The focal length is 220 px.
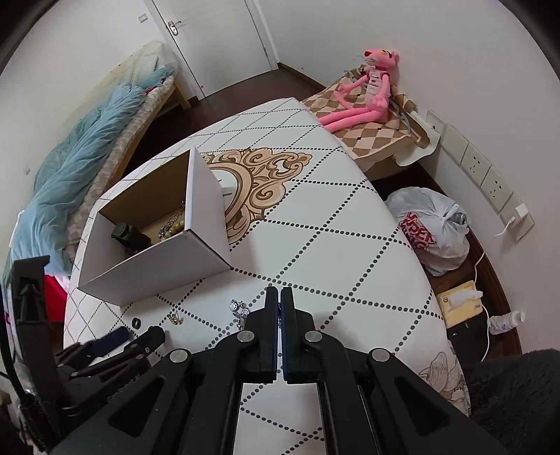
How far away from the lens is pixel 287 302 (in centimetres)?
10.5

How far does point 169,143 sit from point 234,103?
632 mm

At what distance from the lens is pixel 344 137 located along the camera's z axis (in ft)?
1.958

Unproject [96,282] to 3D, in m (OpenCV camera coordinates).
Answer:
(-0.184, 0.045, 0.157)

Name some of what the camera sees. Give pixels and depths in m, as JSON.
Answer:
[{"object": "table", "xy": [333, 245], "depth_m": 0.183}, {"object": "pink plush toy", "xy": [364, 91], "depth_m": 0.614}, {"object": "plastic bag", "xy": [431, 231], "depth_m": 0.411}, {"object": "box", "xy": [158, 259], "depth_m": 0.158}]

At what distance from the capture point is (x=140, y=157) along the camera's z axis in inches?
60.69

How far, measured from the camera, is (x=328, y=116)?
2.078 ft

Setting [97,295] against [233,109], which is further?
[233,109]

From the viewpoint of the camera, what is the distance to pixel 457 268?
1.567ft

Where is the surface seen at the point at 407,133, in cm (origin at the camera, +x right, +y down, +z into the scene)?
(40.5, -32.9, 52.9)

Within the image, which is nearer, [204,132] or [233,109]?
[204,132]

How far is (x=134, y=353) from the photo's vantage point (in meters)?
0.124

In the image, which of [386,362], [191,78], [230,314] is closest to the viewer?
[386,362]

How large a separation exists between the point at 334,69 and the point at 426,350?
49.52 inches

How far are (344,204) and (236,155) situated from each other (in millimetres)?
177

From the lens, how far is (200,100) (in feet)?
6.240

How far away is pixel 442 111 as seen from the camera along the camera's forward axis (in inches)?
15.24

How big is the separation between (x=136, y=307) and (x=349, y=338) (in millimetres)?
231
